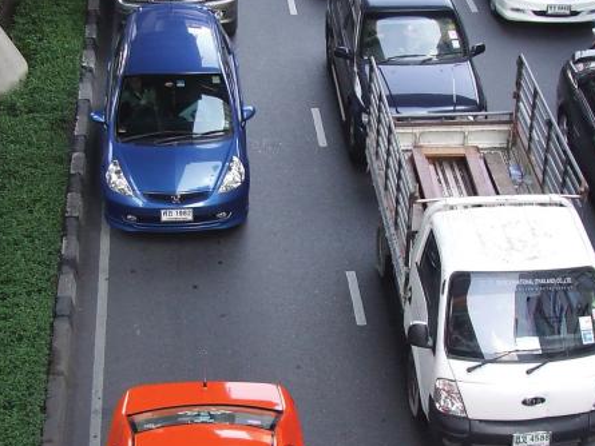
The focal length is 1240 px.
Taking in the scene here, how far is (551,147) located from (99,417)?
5.21 metres

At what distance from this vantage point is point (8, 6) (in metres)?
19.3

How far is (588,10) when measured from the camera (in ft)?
62.1

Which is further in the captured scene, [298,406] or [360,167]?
[360,167]

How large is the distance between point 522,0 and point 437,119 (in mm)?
6155

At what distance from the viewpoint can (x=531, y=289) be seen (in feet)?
35.9

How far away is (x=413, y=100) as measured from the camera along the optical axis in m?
15.0

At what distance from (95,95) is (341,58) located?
3541 millimetres

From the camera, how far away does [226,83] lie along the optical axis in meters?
15.0

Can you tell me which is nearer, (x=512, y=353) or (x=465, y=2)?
(x=512, y=353)

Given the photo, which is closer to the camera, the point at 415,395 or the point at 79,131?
the point at 415,395

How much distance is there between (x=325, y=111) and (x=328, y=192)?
2.14m

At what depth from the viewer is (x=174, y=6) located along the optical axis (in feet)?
54.7

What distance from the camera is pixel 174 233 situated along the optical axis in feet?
47.3

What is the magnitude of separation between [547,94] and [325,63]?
331 cm

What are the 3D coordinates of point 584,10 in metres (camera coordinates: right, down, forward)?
(4.39, -3.26, 18.89)

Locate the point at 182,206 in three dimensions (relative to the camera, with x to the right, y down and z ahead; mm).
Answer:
(-1285, -186, 13981)

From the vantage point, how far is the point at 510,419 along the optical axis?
10683mm

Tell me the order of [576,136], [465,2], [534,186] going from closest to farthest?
[534,186] < [576,136] < [465,2]

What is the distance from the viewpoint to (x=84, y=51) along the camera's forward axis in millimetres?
17897

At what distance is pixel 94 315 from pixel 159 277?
964 mm

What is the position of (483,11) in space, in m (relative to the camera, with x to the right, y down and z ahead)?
(2.98, -3.39, 19.86)

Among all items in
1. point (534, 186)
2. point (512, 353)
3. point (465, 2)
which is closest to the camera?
point (512, 353)
